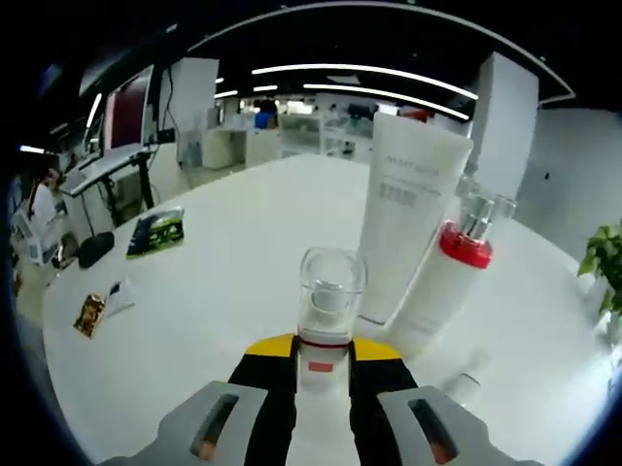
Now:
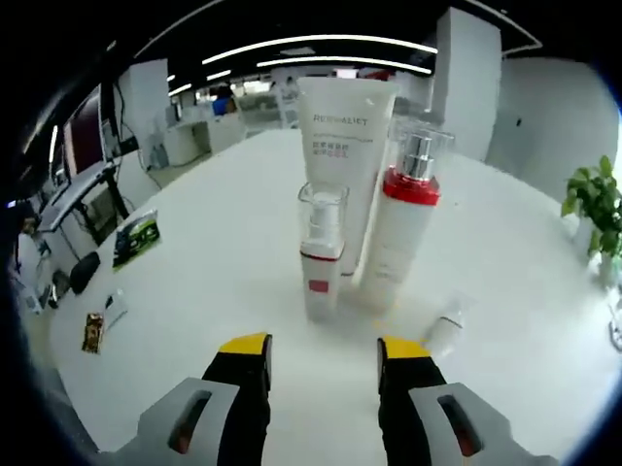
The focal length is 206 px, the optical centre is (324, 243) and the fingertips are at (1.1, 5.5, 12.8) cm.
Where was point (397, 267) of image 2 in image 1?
[433, 320]
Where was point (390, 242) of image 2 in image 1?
[432, 295]
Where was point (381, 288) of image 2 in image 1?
[411, 339]
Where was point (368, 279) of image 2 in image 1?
[400, 329]
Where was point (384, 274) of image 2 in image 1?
[418, 326]
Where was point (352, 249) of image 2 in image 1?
[392, 299]
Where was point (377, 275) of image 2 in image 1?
[411, 326]
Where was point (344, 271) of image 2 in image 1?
[377, 320]
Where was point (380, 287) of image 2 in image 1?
[411, 338]
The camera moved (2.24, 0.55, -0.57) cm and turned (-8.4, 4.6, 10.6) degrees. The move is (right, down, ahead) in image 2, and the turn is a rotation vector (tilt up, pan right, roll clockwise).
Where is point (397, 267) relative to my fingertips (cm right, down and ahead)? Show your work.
In image 1: (433, 320)
Lens distortion: too large to triangulate
Depth ≈ 15.2 cm
Right of the camera ≈ 5.7 cm
Down from the camera ≈ 1.8 cm
From the fingertips = (right, down, depth) − fingertips = (5.7, 1.8, 15.2) − (1.1, 5.5, 12.8) = (4.6, -3.7, 2.4) cm
Is that point where the fingertips would close? no
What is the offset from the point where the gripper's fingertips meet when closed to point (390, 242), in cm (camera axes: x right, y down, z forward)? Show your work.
In image 1: (432, 295)
Lens distortion: too large to triangulate
Depth ≈ 13.9 cm
Right of the camera ≈ 4.6 cm
Down from the camera ≈ -0.1 cm
From the fingertips = (right, down, depth) − fingertips = (4.6, -0.1, 13.9) − (1.1, 5.5, 12.8) = (3.5, -5.6, 1.1) cm
Is that point where the fingertips would close? no
